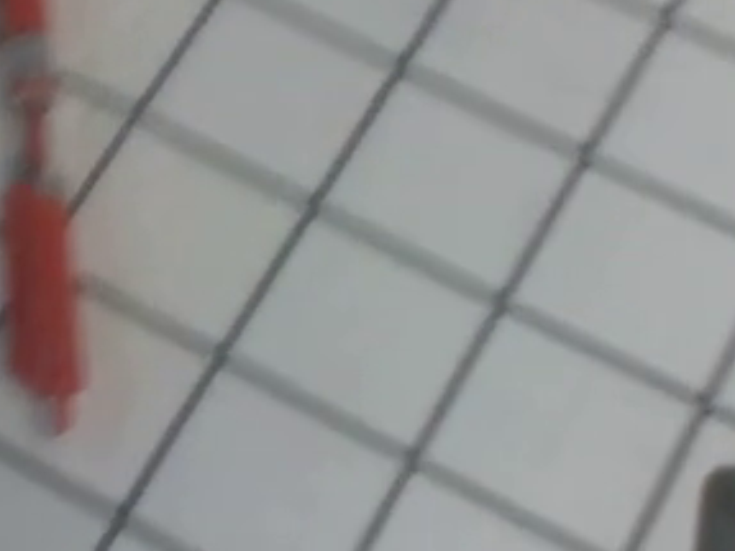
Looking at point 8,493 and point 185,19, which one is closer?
point 8,493

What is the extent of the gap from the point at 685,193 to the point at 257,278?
3.83 inches

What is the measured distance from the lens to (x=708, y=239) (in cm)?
35.1

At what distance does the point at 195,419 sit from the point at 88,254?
0.151 ft

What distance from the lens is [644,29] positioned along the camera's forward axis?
1.216 feet

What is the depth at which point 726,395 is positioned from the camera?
33.7 cm

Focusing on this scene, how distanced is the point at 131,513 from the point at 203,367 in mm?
36

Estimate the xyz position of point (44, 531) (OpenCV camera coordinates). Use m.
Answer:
(-0.067, 0.053, 0.317)

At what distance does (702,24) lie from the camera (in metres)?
0.372

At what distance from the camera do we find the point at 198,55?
364 millimetres

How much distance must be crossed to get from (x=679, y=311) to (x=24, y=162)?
14.9 cm

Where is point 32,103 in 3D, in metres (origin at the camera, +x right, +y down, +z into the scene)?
(-0.077, -0.040, 0.350)

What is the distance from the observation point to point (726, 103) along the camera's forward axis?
1.195ft

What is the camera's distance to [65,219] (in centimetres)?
34.1

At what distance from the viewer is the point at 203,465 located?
32.5cm

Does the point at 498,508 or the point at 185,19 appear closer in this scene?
the point at 498,508

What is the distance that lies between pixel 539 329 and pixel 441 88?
0.063 metres

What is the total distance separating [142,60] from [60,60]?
0.064 ft

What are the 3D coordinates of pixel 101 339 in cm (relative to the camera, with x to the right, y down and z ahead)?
(-5.8, 1.4, 33.5)

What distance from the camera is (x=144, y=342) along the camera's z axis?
33.5 cm

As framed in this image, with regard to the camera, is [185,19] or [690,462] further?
[185,19]
